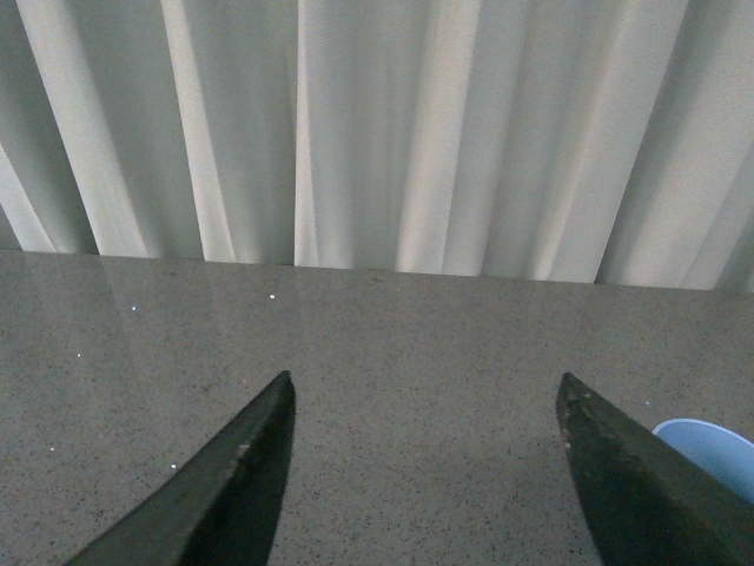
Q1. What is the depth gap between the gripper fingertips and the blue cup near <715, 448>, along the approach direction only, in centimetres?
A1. About 13.5 centimetres

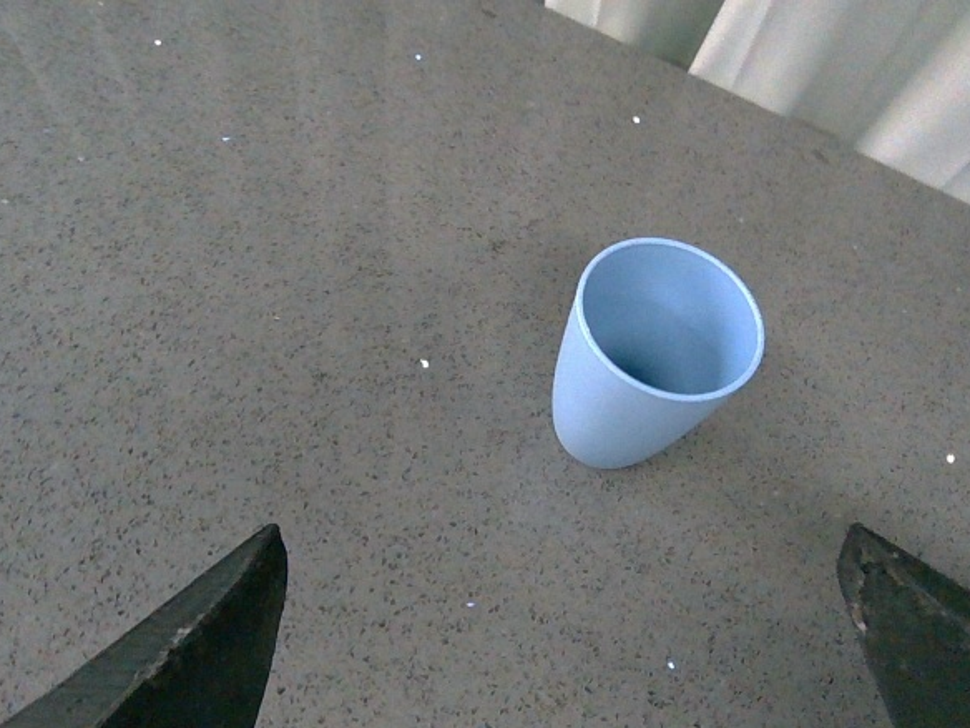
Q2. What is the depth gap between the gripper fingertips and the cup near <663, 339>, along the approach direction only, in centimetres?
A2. About 22.0 centimetres

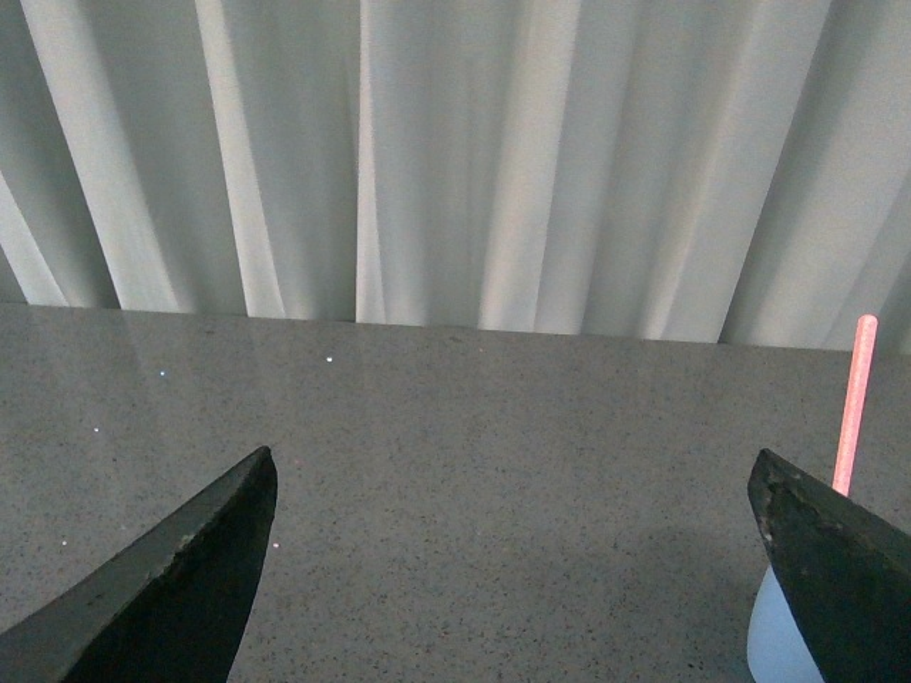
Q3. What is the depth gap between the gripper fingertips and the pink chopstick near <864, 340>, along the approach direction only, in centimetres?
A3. About 19.2 centimetres

